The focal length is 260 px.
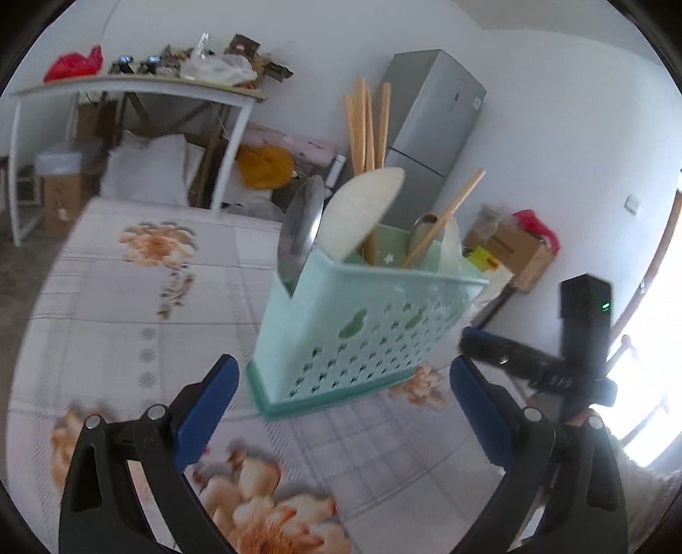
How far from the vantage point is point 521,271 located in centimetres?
110.6

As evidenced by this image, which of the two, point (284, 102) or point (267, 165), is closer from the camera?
point (267, 165)

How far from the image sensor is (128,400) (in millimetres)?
128

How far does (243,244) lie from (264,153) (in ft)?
4.332

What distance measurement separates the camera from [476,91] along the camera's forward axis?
1.350 m

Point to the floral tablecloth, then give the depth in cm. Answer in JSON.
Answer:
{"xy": [128, 298], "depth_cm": 19.3}

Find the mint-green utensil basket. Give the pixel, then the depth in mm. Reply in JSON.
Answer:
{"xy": [362, 328], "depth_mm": 151}

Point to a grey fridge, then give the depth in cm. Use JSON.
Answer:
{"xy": [431, 141], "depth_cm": 155.7}

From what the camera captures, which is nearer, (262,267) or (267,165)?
(262,267)

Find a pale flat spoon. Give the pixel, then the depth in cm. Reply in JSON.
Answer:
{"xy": [362, 213], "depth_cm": 10.0}

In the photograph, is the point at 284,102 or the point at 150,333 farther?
the point at 284,102

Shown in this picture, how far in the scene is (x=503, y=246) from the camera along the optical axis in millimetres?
1184

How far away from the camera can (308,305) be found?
0.399 ft

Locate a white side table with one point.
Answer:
[137,90]

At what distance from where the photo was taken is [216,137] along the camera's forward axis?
4.015 feet

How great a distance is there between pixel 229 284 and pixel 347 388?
6.88 inches

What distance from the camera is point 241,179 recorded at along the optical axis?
1414 mm

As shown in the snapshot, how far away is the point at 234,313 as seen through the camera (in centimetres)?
25.1

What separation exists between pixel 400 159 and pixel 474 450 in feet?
5.705

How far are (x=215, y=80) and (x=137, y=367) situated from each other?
857 millimetres

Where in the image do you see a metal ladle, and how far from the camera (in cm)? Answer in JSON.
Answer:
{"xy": [301, 230], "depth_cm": 12.9}

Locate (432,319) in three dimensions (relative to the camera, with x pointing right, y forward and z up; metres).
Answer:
(0.071, 0.196, -0.025)

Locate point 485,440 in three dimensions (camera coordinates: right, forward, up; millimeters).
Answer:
(48, 68, -52)
